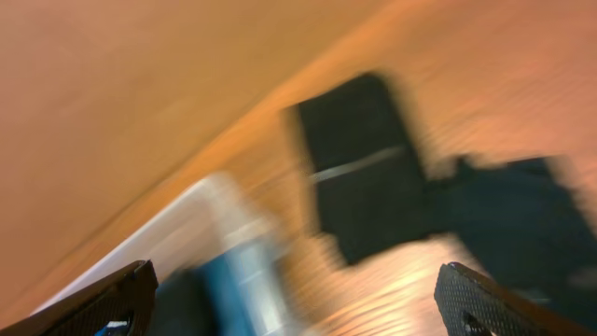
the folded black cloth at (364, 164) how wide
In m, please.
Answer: approx. 0.129m
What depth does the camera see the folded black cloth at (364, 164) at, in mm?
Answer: approx. 372mm
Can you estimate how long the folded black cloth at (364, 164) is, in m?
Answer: approx. 0.219m
